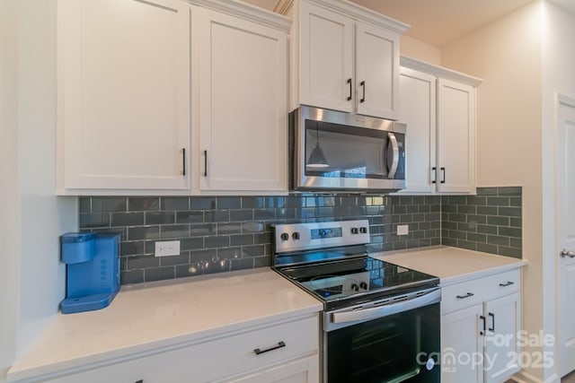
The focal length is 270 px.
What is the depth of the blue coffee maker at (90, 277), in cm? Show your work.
Edges: (90, 232), (90, 311)
Actual size ~ 36.3 cm
Size in pixels = 311 - 232 = 79 px
Depth = focal length * actual size / size in pixels = 270 * 36.3 / 79 = 124.1 cm
